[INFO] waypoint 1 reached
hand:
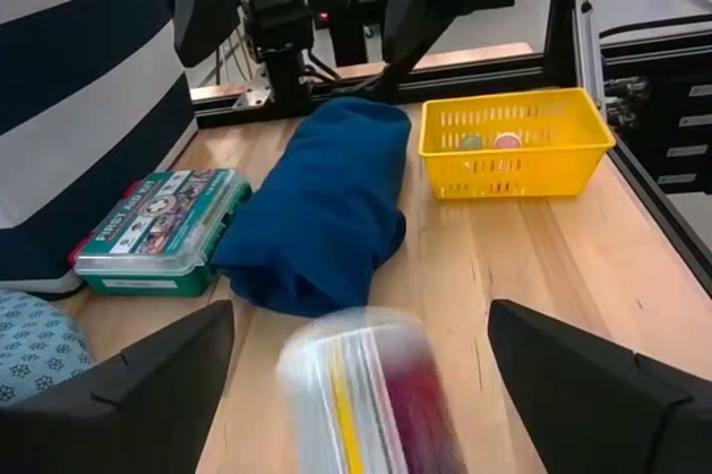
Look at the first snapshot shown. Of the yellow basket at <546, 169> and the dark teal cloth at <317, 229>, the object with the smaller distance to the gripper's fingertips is the dark teal cloth.
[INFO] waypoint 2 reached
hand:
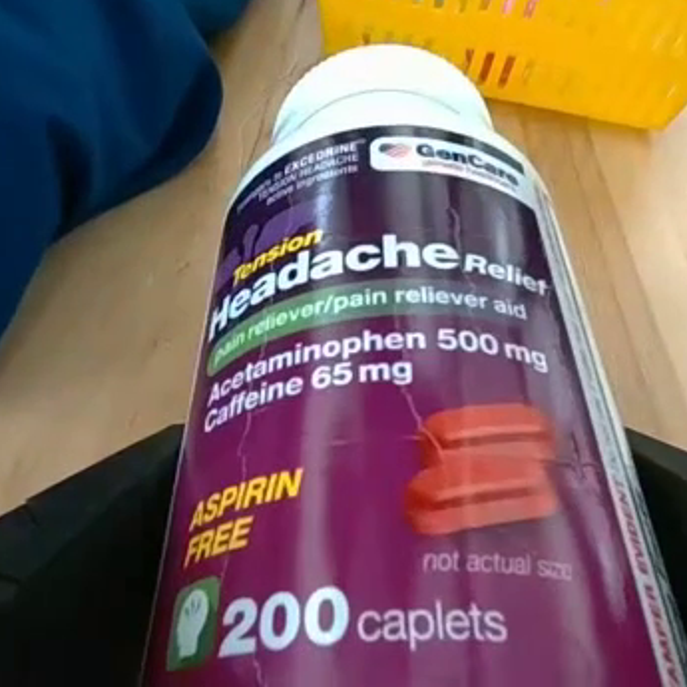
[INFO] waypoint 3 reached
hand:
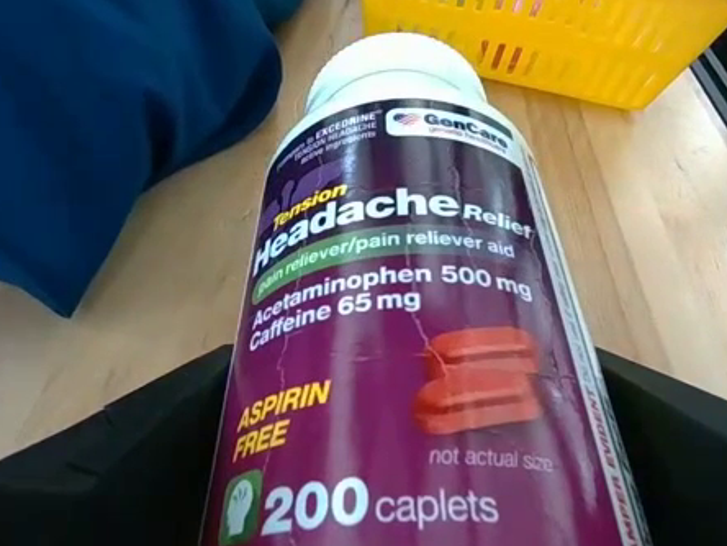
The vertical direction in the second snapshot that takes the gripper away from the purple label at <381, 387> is down.
